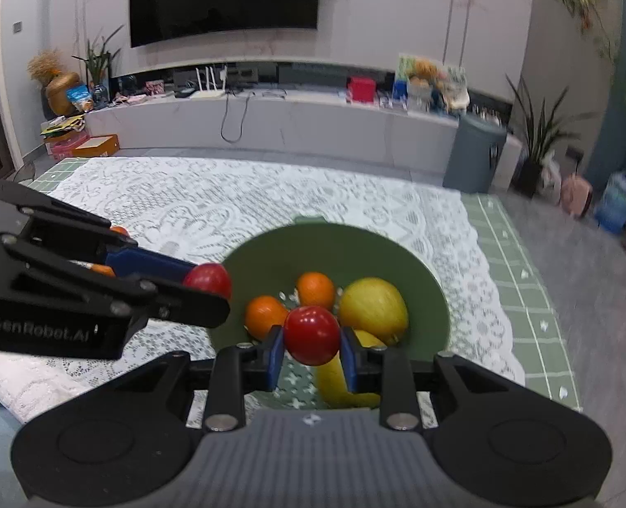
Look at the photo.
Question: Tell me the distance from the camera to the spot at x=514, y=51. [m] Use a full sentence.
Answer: The image puts the spot at x=514, y=51 at a depth of 1.211 metres.

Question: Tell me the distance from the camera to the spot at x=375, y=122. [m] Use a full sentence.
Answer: The image puts the spot at x=375, y=122 at a depth of 1.463 metres.

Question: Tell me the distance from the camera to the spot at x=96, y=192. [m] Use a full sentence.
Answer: The image puts the spot at x=96, y=192 at a depth of 0.518 metres.

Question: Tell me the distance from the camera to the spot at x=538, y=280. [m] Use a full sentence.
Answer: The image puts the spot at x=538, y=280 at a depth of 0.383 metres.

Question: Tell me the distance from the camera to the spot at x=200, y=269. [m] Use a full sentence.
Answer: The image puts the spot at x=200, y=269 at a depth of 0.160 metres.

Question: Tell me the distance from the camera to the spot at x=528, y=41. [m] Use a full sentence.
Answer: The image puts the spot at x=528, y=41 at a depth of 1.136 metres.

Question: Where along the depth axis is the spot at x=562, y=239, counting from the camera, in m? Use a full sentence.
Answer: From where the picture was taken, the spot at x=562, y=239 is about 1.238 metres away.

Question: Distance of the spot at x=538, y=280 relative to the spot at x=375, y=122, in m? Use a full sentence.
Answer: The direct distance between the spot at x=375, y=122 and the spot at x=538, y=280 works out to 1.295 metres.

